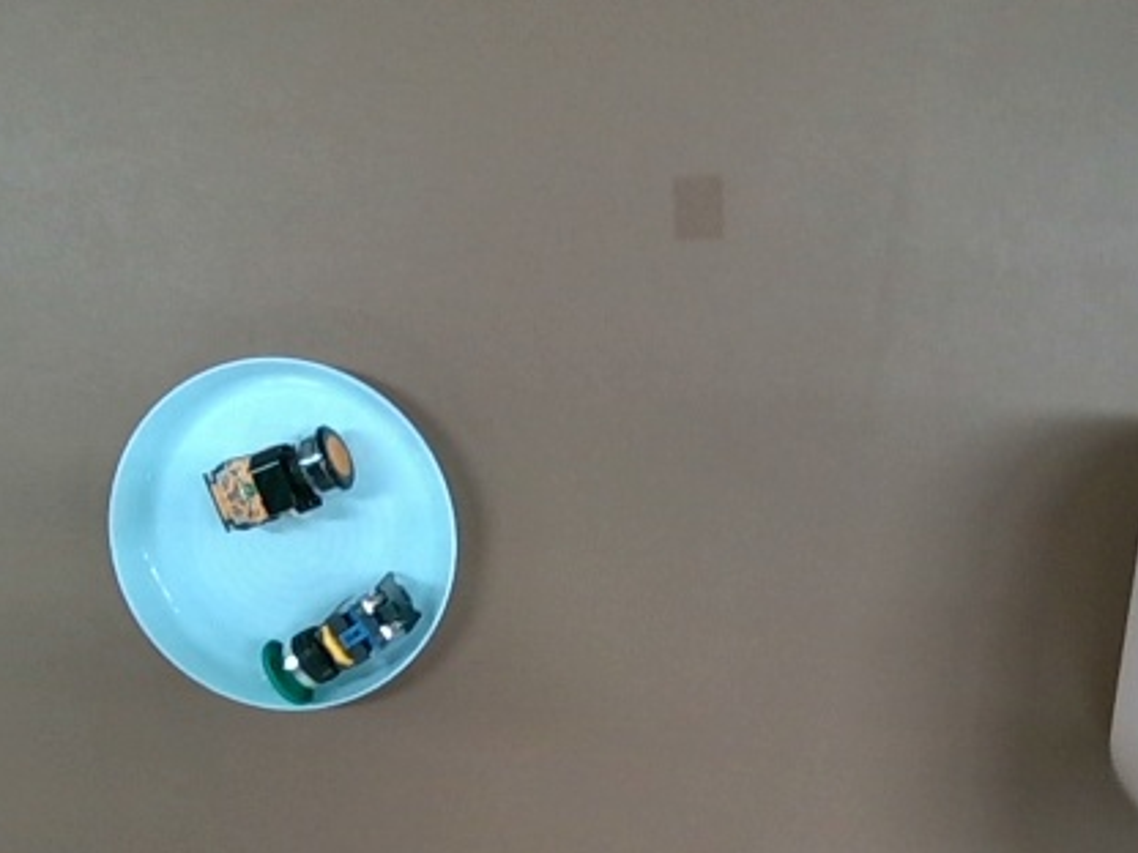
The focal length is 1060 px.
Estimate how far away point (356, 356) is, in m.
0.547
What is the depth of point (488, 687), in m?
0.572
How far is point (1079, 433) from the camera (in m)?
0.520
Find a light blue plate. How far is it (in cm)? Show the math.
Pixel: (212, 591)
Opposite edges: (110, 534), (455, 534)
Apparent span = 455 − 110 = 345 px
Actual span ≈ 18.5 cm
Distance = focal length × actual span / apparent span = 1060 × 18.5 / 345 = 56.8 cm
